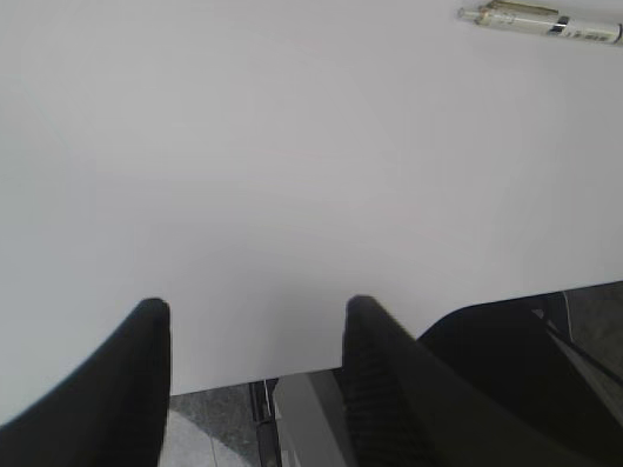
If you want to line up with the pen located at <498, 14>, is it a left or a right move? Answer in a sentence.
The side of the gripper that the pen located at <498, 14> is on is the right.
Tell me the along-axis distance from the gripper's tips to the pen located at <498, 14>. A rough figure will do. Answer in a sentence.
Depth-wise, along the approach, the pen located at <498, 14> lies in front of the fingers by 25 cm.
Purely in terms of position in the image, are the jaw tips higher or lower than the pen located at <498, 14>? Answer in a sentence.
In the image, the jaw tips appear lower than the pen located at <498, 14>.
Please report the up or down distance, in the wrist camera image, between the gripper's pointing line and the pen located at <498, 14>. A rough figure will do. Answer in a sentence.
To line the gripper up with the pen located at <498, 14> in its own frame, it must move 4 cm up.
